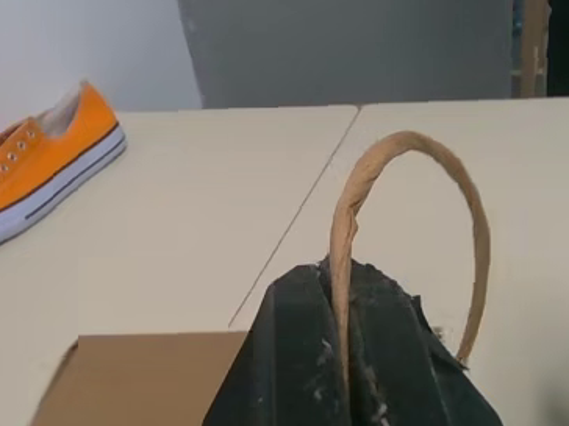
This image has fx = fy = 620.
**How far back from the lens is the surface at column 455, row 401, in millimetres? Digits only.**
64

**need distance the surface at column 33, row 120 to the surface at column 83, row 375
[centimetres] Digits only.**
32.5

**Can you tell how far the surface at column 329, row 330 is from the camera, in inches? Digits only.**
2.7

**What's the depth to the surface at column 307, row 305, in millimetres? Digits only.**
73

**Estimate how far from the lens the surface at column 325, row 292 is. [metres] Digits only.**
0.077

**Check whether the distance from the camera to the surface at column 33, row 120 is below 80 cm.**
yes

